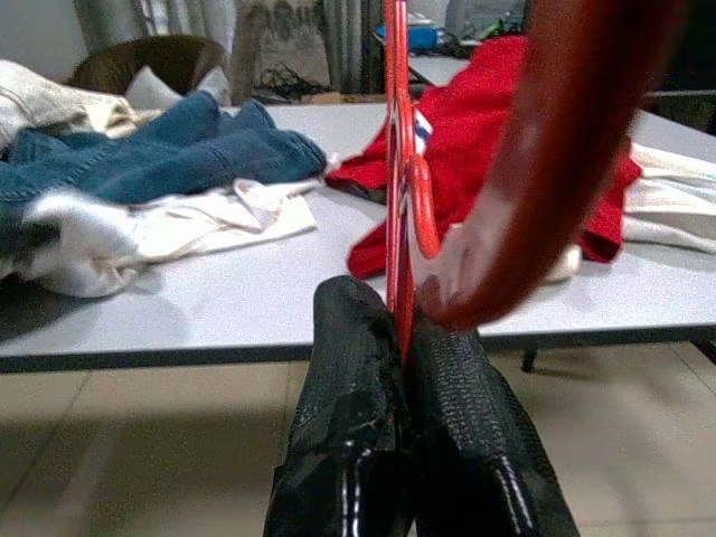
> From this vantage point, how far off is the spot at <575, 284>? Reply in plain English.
Around 13.3 in.
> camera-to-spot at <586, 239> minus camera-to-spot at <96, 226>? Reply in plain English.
The spot at <586, 239> is 2.8 in farther back.
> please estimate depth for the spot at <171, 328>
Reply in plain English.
That's 11.6 in.
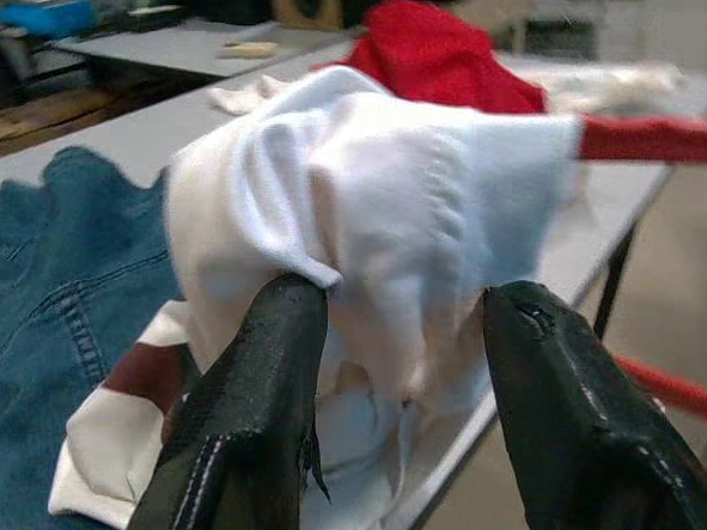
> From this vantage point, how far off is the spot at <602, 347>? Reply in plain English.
Around 2.8 in.
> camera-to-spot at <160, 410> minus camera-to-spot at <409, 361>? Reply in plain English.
The spot at <160, 410> is 4.0 in farther back.
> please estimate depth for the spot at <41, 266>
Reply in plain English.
That's 12.7 in.
